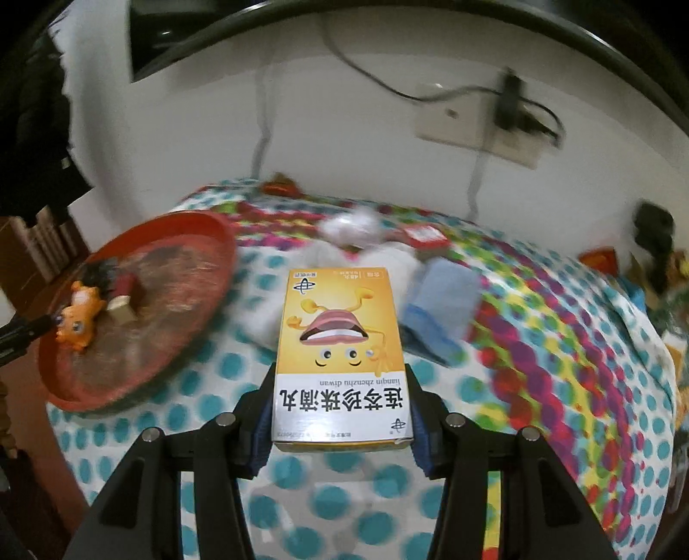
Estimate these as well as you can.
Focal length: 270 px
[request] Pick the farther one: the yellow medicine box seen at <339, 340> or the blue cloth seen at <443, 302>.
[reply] the blue cloth
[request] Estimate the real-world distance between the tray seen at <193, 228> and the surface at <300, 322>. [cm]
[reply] ~33.1 cm
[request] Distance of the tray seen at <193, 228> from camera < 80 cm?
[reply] yep
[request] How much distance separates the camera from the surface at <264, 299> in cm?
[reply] ~25.7 cm
